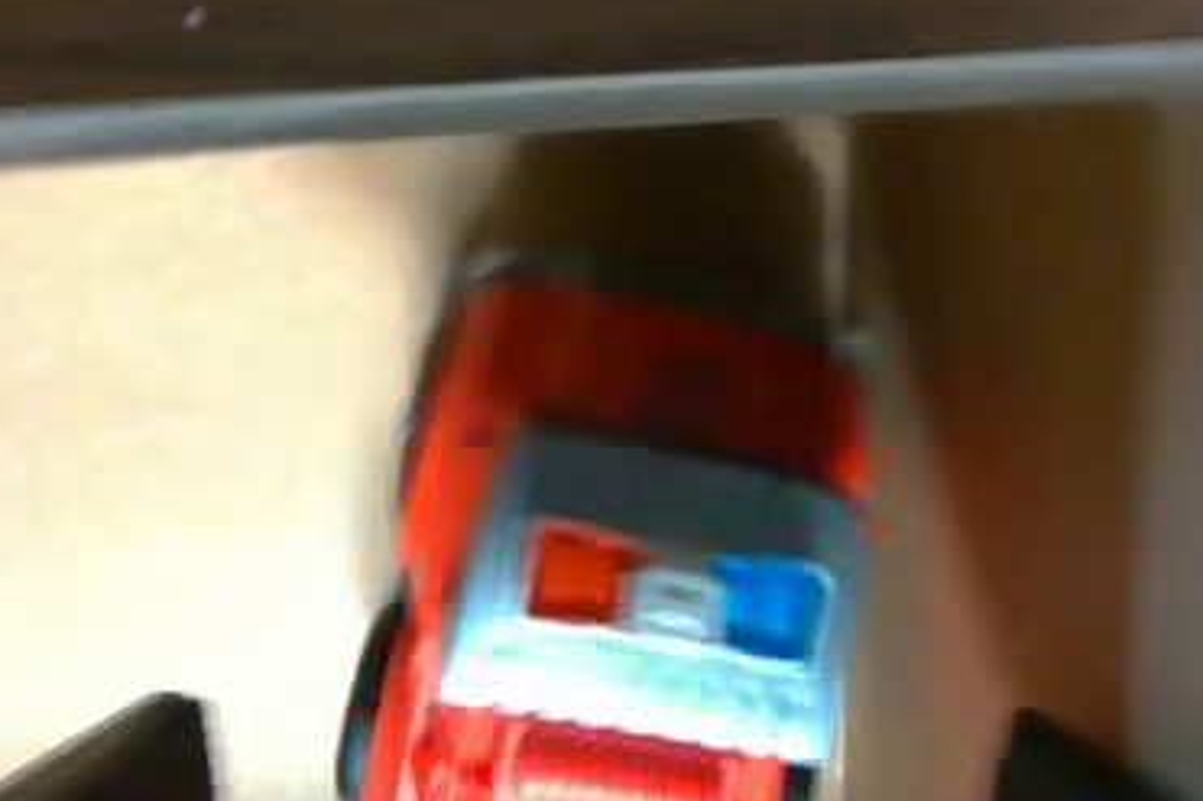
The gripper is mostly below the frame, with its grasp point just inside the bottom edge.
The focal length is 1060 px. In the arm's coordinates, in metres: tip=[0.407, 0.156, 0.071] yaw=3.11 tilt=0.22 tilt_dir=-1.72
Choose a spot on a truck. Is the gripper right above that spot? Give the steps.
Truck: at (646, 588)
Where the gripper would land: (583, 737)
Gap right in the picture ≈ 0.007 m
Gap up in the picture ≈ 0.015 m
Picture right, in the arm's axes = (cos(yaw), sin(yaw)) = (cos(3.11), sin(3.11)) = (-1.000, 0.032)
Picture up, in the arm's axes = (-sin(yaw), cos(yaw)) = (-0.032, -1.000)
Move = gap right × picture right + gap up × picture up = 0.007 × (-1.000, 0.032) + 0.015 × (-0.032, -1.000) = (-0.007, -0.015) m
Goal = tip + move = (0.407, 0.156) + (-0.007, -0.015) = (0.400, 0.141) m
Distance to move = √((-0.007)² + (-0.015)²) = 0.017 m
Lined up (within 0.02 m)? 0.017 < 0.02, so yes
